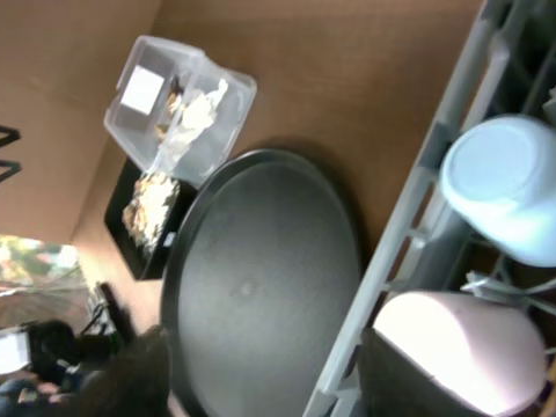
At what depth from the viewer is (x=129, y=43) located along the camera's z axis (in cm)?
98.6

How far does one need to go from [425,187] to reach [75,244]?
102.9 cm

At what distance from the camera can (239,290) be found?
1.586 ft

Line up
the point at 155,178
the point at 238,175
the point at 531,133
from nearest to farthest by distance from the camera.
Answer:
the point at 531,133 < the point at 238,175 < the point at 155,178

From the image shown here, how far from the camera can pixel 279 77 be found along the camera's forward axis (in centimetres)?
53.9

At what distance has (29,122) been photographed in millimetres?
909

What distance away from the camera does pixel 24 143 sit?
92.0 cm

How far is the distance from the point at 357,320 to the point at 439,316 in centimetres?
5.6

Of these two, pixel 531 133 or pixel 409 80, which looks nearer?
pixel 531 133

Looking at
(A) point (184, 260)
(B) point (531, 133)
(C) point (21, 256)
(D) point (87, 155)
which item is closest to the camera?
(B) point (531, 133)

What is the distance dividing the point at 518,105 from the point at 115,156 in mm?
907

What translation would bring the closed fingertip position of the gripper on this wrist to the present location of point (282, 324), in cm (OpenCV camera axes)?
(0.9, 9.5, 32.6)

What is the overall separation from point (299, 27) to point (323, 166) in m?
0.24

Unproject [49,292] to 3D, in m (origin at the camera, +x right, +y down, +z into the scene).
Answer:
(-1.663, 0.611, 2.648)

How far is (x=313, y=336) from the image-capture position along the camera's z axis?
1.266 ft

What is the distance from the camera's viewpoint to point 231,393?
1.480 feet

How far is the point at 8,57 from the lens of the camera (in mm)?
839

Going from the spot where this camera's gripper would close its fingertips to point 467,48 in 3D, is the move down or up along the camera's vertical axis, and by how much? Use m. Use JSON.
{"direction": "up", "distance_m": 0.134}

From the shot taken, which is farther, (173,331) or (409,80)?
(173,331)

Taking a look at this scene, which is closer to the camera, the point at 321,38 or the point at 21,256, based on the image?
the point at 321,38

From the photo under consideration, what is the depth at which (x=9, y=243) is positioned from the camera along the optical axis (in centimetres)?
249.5

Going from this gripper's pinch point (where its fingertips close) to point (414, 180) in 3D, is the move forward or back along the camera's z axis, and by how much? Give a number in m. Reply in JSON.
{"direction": "forward", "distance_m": 0.144}

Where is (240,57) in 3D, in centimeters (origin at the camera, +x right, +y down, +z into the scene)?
(-6.4, -25.6, 63.2)

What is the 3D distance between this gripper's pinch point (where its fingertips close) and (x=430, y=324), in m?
0.14

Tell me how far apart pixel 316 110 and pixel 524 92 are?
0.23 metres

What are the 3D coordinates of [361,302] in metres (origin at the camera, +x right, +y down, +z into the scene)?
(0.054, 0.061, 0.245)

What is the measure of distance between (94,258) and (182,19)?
23.85 inches
